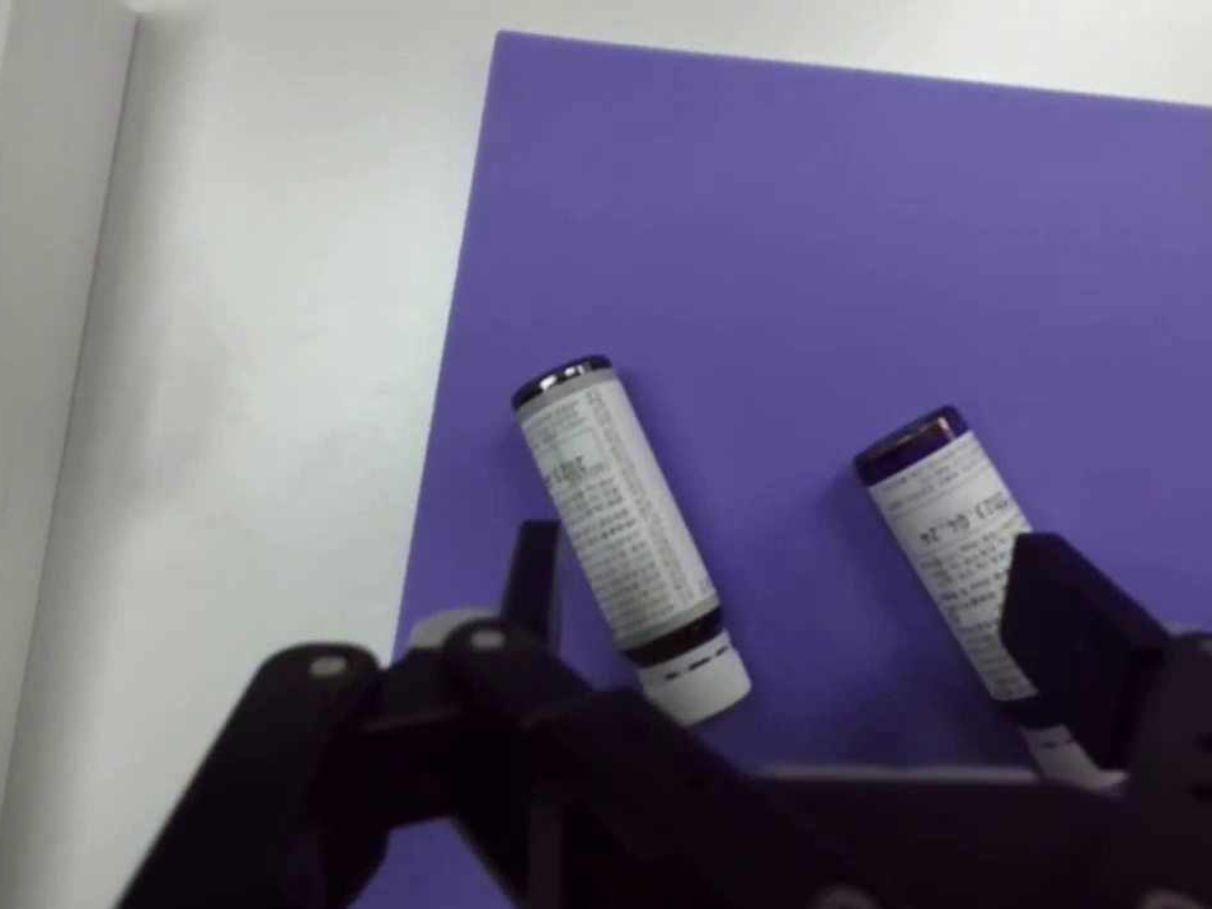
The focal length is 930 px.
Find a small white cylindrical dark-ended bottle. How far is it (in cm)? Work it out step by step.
Pixel: (576, 415)
Edge pixels: (553, 368), (710, 714)
Size in the image = √((710 − 553)² + (714 − 368)²) = 380 px
Real size ≈ 7.9 cm
Depth = focal length × real size / size in the image = 930 × 7.9 / 380 = 19.3 cm
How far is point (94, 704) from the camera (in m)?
0.23
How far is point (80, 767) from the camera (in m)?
0.23
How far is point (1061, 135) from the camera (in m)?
0.20
